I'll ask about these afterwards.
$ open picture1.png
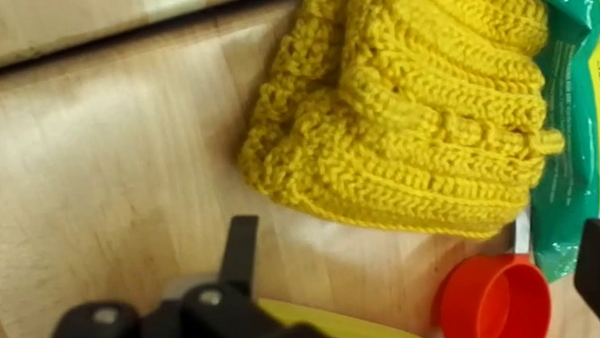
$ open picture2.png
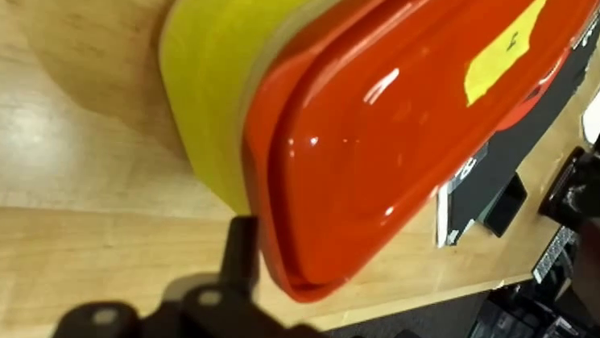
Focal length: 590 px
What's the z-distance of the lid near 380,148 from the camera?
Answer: 19 centimeters
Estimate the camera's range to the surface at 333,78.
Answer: 15 centimeters
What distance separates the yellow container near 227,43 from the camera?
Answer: 18 centimeters
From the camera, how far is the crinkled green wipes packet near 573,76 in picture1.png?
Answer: 33 centimeters
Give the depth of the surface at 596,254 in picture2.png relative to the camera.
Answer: 15 centimeters
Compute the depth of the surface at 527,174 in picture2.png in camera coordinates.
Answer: 73 centimeters
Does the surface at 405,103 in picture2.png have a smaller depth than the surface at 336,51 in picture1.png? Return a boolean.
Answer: true
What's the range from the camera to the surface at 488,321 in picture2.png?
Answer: 483 centimeters
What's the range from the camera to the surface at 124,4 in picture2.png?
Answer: 20 centimeters
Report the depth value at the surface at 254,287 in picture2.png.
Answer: 13 centimeters
